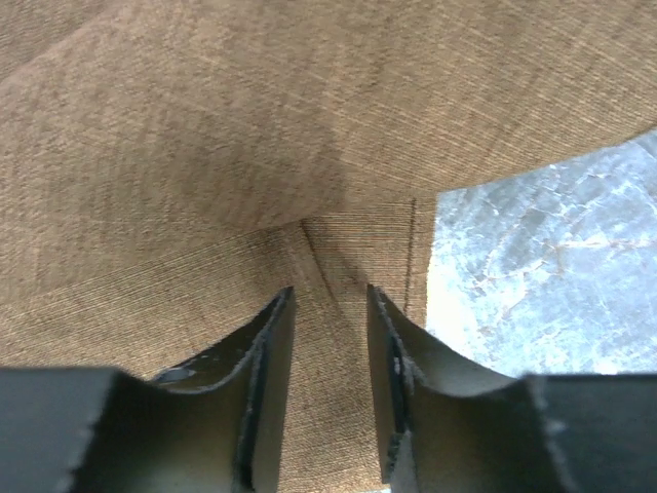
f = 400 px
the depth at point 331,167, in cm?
12.1

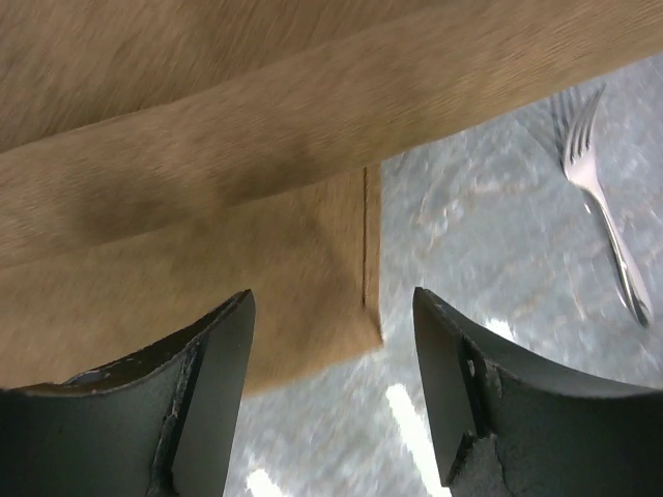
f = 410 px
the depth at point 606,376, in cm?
29.8

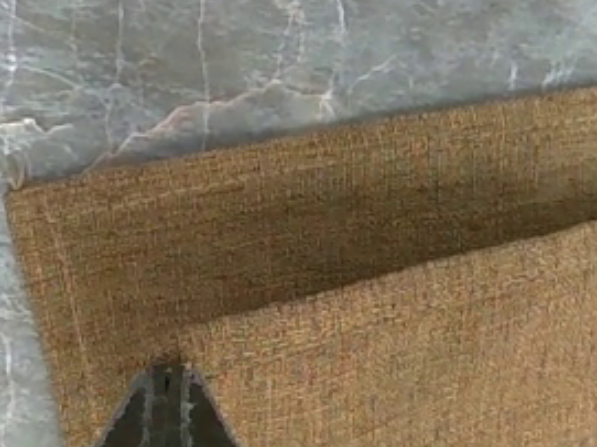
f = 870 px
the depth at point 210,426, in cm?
11.3

